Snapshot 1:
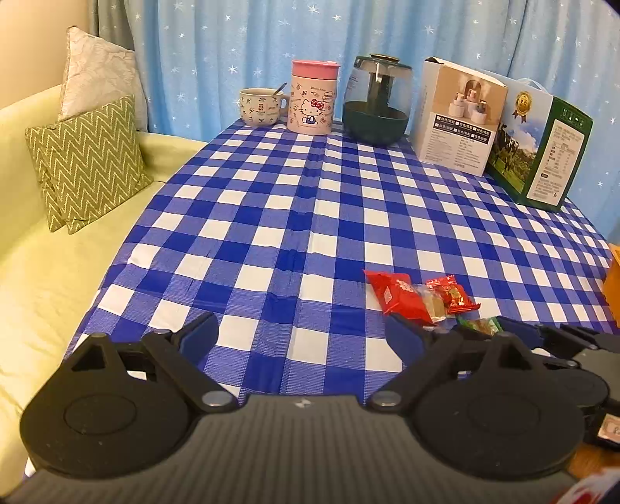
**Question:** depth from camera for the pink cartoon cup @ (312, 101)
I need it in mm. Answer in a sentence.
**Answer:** The depth is 467 millimetres.

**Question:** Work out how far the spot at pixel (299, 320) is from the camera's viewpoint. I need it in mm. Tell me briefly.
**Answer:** Somewhere near 212 millimetres.

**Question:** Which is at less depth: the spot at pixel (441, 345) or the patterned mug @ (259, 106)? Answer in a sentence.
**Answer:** The closer one is the spot at pixel (441, 345).

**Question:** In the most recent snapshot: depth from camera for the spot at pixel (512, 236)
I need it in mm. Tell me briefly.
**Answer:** Somewhere near 315 millimetres.

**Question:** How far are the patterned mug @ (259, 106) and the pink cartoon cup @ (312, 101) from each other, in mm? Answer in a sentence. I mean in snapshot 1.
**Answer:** My estimate is 97 millimetres.

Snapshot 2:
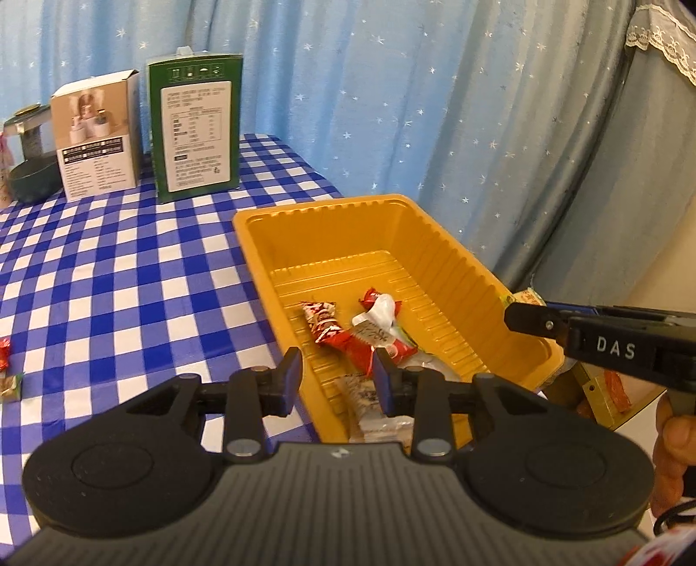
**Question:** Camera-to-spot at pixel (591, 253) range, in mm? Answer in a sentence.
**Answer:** It's 794 millimetres away.

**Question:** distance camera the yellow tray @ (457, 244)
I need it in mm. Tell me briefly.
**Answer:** Estimated at 325 millimetres.

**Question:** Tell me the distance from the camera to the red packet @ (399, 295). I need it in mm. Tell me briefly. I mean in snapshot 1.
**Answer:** Looks like 202 millimetres.

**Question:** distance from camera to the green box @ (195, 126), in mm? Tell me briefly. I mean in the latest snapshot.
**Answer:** 365 millimetres or so.

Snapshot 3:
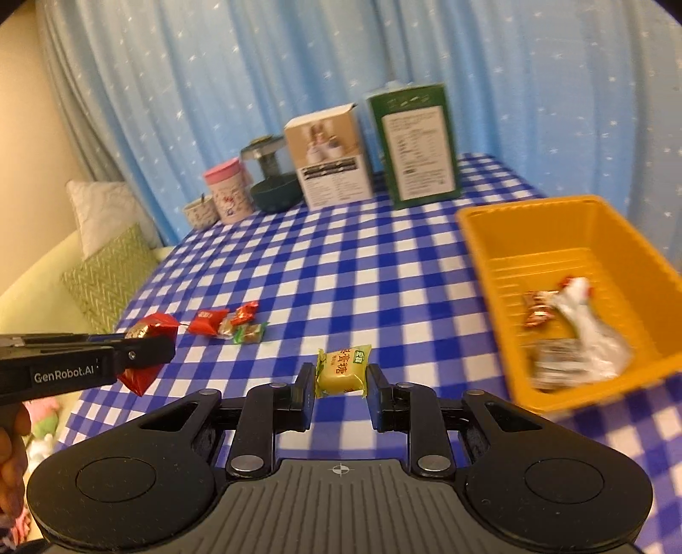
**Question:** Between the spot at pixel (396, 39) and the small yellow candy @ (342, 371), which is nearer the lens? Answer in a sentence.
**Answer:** The small yellow candy @ (342, 371) is closer to the camera.

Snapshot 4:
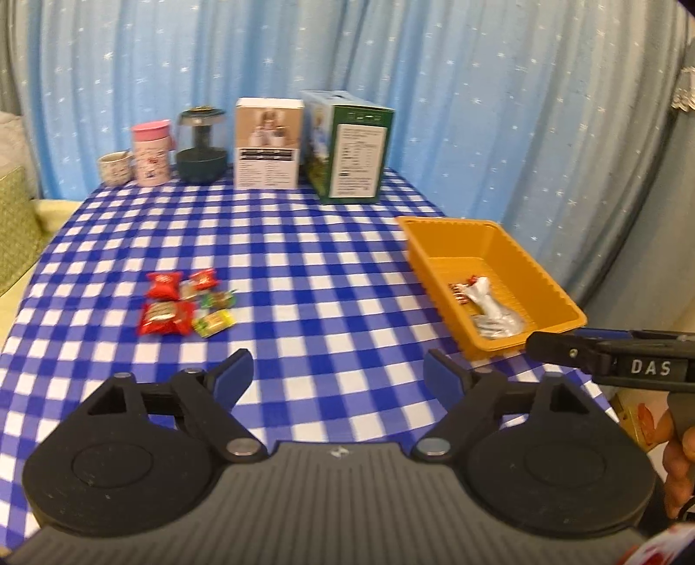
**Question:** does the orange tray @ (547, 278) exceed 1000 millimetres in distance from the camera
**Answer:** no

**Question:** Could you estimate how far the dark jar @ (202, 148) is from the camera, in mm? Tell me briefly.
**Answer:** Maybe 631 millimetres.

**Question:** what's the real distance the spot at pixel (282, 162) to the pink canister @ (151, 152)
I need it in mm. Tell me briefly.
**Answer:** 297 millimetres or so.

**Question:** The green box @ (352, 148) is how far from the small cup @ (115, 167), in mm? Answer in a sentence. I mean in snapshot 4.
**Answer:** That's roughly 526 millimetres.

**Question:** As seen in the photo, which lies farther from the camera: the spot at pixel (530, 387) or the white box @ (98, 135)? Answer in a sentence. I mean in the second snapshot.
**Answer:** The more distant is the white box @ (98, 135).

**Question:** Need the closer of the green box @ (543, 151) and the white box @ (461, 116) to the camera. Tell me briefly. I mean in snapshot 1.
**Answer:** The green box, it seems.

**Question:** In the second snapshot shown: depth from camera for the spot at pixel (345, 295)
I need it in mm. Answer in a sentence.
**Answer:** It's roughly 334 millimetres from the lens.

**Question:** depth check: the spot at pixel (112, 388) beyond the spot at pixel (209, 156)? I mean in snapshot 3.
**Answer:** no

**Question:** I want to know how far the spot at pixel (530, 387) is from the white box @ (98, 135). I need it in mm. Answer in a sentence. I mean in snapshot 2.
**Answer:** My estimate is 596 millimetres.

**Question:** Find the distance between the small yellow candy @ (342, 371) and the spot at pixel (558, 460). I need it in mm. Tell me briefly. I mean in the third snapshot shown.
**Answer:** Approximately 96 millimetres.

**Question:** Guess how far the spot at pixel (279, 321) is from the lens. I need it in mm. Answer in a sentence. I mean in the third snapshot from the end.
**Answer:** The depth is 216 millimetres.

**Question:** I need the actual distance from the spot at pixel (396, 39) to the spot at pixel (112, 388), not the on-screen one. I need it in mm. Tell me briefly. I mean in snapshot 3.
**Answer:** Best guess: 917 millimetres.

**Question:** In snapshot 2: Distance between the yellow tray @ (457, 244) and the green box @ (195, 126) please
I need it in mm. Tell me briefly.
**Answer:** ~353 millimetres

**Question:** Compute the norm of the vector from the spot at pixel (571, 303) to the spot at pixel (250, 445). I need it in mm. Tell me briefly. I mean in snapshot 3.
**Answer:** ~307 millimetres

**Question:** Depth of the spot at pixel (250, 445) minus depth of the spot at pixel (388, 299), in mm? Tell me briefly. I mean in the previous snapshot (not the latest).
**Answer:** About -305 millimetres.

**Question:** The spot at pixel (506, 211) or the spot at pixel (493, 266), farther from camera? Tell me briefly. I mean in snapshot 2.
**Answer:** Looks like the spot at pixel (493, 266).

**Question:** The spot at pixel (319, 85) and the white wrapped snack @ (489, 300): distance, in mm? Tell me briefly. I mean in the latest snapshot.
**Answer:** roughly 662 millimetres

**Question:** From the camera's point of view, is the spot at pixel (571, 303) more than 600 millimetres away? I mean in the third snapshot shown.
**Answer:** no

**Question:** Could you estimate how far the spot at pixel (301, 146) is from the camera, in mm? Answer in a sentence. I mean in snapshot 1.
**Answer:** That's 451 millimetres.

